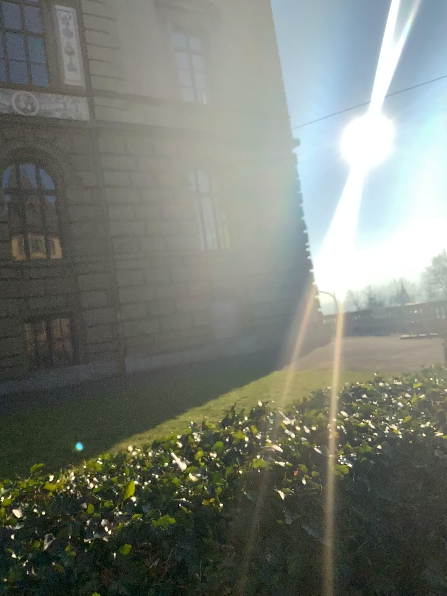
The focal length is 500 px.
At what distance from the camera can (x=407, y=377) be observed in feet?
7.71

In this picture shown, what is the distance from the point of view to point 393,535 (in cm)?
144

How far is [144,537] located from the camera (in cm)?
123

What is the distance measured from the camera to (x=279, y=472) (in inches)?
59.5

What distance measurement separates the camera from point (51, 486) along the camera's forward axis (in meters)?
1.45

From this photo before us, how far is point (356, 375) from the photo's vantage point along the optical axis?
8.19 ft

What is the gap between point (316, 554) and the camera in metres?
1.31

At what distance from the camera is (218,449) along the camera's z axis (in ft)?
5.38

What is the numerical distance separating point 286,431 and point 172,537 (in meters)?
0.68

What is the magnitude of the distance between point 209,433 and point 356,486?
22.0 inches

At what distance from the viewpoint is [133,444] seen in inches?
70.2

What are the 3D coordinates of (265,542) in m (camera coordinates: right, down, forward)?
(0.11, 0.65, 1.30)

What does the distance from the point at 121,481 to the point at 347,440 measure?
2.52 ft

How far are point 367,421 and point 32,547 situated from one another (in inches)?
47.4

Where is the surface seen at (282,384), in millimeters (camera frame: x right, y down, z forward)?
(301, 471, 2541)

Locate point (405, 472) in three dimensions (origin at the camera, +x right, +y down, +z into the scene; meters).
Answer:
(0.58, 0.58, 1.60)
